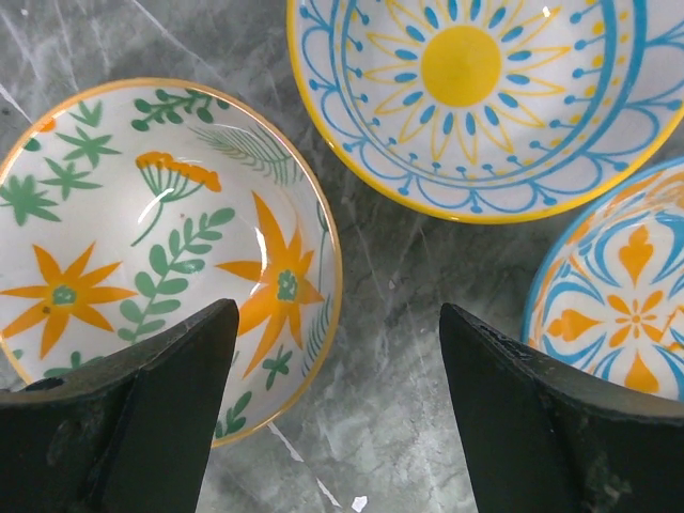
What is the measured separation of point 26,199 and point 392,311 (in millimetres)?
145

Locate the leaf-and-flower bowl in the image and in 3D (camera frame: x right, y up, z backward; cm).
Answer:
(161, 246), at (-7.8, 0.6, -18.1)

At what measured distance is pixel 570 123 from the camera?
0.492ft

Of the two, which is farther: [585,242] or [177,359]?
[585,242]

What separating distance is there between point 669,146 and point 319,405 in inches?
7.35

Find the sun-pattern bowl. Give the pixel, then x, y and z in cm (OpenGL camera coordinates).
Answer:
[470,96], at (5.2, 6.5, -16.5)

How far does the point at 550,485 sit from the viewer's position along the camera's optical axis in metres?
0.069

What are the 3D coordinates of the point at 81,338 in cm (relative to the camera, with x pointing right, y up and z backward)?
(-9.8, -3.0, -15.7)

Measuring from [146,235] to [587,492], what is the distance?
0.569 ft

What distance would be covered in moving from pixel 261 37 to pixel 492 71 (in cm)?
9.7

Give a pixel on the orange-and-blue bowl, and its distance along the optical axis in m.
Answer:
[620, 310], 0.170 m

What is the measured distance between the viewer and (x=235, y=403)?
149mm

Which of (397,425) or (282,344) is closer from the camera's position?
(282,344)

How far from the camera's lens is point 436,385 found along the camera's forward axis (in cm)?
18.8

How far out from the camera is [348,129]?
133mm

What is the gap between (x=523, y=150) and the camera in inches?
6.25

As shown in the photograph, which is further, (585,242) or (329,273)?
(585,242)

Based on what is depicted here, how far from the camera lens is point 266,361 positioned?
157 millimetres

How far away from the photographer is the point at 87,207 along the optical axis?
16.0 centimetres

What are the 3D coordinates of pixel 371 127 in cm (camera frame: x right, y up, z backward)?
(1.1, 4.9, -15.4)
